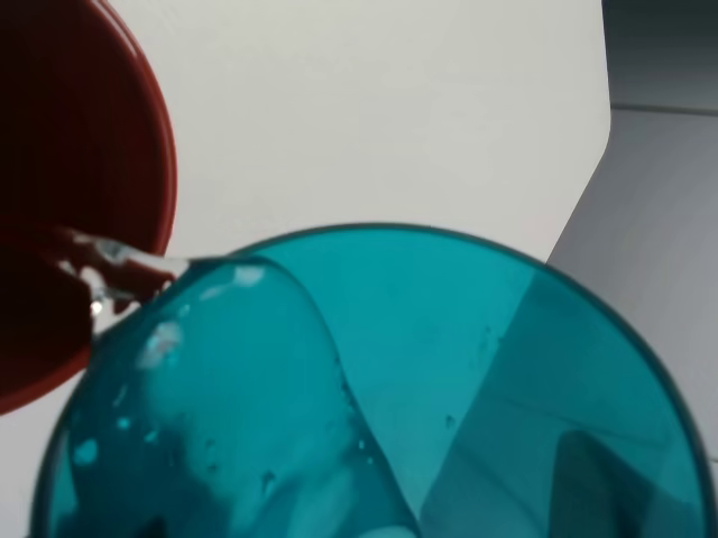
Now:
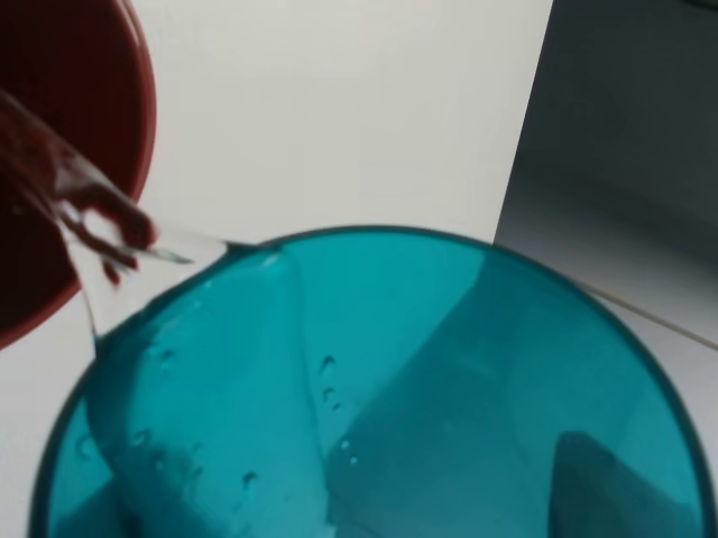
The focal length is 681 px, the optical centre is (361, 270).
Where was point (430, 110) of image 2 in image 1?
out of view
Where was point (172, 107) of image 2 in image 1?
[214, 83]
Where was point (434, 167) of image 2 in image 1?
[514, 46]
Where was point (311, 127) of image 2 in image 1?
[362, 52]
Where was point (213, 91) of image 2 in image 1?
[249, 53]
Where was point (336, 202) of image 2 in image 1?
[417, 120]
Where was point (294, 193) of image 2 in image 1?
[369, 125]
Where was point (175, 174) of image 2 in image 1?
[243, 147]
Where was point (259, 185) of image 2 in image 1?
[331, 130]
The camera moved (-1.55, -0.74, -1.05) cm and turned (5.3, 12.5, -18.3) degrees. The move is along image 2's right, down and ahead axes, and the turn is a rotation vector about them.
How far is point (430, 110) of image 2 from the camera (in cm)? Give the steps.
Same point in image 1: out of view, so can't triangulate
Depth ≈ 39.9 cm
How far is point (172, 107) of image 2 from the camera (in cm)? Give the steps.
Same point in image 1: (214, 83)
Lens distortion: small
Corrected for the turn = (214, 83) rotated by (-5.3, -12.5, 18.3) degrees = (118, 77)
Shift in x = 118 - 172 = -54 px
Pixels from centre = 118 - 361 = -243 px
Depth = (focal length * move right - pixels from centre * move ahead) / shift = (681 * (-1.55) - (-243) * (-1.05)) / (-54) = (-1055.55 - 255.15) / (-54) = -1310.7 / (-54) = 24.3 cm
